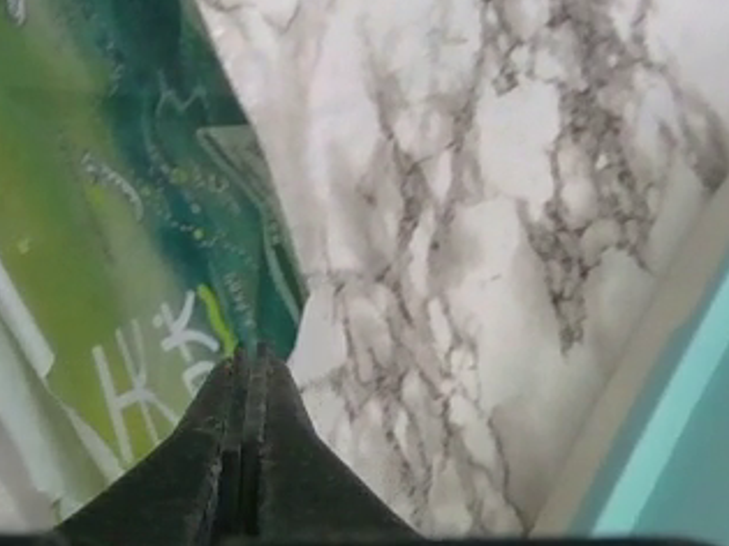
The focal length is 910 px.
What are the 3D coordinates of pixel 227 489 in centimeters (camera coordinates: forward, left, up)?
(9.2, 1.4, -2.2)

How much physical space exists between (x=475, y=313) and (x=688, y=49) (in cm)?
16.8

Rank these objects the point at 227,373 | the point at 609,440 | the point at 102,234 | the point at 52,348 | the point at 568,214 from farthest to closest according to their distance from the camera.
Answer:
1. the point at 568,214
2. the point at 609,440
3. the point at 102,234
4. the point at 52,348
5. the point at 227,373

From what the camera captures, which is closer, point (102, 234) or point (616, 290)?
point (102, 234)

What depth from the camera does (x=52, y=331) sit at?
179mm

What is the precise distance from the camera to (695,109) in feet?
1.46

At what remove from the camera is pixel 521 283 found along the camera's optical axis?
41.8cm

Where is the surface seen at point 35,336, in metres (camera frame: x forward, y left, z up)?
(0.175, 0.065, -0.013)

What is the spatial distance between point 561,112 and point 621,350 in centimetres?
11.3

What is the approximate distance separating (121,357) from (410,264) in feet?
0.73

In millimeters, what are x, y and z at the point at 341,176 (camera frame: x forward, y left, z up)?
(402, 11, 42)

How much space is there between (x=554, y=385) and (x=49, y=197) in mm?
284

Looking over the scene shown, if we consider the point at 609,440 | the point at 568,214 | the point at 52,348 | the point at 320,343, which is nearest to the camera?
the point at 52,348

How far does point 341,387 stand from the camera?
1.297ft

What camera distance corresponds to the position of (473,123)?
16.46 inches

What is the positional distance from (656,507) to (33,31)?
24.8 centimetres

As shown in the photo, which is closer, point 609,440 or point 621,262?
point 609,440

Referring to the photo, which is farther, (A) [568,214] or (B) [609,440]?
(A) [568,214]

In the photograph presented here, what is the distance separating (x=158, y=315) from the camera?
0.22 metres

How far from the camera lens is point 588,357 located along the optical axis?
1.392 feet

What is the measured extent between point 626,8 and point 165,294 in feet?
1.01

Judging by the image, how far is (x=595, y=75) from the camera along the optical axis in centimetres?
43.4

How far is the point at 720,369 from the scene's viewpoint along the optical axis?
32.9cm
